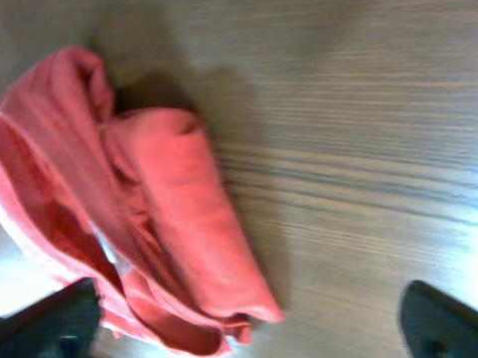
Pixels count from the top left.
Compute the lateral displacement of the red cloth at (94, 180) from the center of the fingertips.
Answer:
9.3 cm left
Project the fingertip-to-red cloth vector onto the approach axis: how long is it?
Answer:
10.2 cm
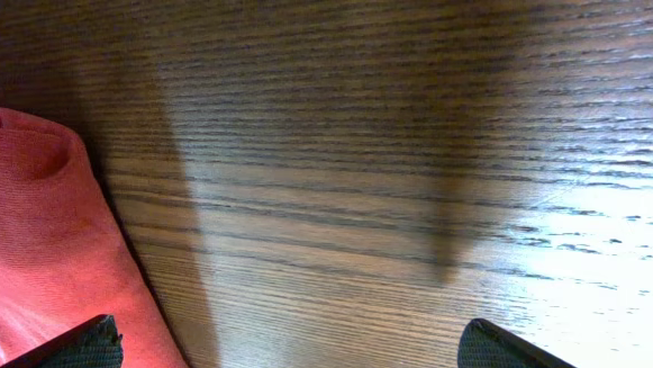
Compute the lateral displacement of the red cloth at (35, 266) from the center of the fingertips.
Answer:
9.1 cm left
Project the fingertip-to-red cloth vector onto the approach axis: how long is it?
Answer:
3.6 cm
